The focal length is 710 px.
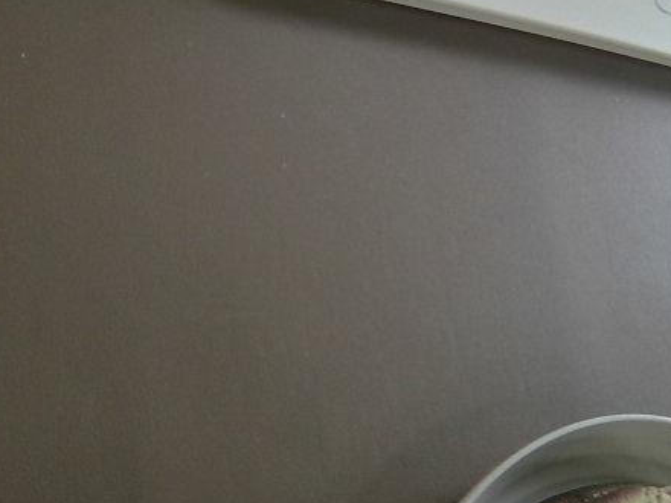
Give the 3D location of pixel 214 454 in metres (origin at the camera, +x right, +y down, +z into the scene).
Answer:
(-0.034, 0.057, 0.201)

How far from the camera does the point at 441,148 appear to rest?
26.1 centimetres

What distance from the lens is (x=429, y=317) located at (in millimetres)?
237

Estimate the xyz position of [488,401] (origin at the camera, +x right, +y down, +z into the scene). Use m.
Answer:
(0.052, 0.051, 0.235)

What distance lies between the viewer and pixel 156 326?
0.21 m

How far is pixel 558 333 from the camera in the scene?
0.832 ft

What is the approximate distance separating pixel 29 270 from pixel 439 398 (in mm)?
128

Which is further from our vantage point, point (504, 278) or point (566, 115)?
point (566, 115)

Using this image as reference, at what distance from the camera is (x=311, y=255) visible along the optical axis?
0.23 meters

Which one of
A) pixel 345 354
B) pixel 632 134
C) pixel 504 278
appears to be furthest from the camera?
pixel 632 134

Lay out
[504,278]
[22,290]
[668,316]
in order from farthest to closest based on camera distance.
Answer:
[668,316] > [504,278] > [22,290]

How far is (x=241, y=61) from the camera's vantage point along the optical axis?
24.4cm

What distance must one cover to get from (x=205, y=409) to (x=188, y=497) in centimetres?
2.4

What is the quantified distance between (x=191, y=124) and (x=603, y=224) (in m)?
0.16

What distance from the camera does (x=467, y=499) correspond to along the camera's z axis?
0.631 ft

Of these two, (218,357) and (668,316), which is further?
(668,316)

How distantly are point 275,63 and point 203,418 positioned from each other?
0.12m

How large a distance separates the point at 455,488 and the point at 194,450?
0.08m

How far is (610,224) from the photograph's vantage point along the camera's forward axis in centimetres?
27.8

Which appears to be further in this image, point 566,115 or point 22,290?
point 566,115

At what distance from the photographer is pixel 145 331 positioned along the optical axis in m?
0.21

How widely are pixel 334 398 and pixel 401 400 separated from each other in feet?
0.07

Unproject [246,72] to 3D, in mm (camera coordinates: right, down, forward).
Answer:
(-29, -60, 243)
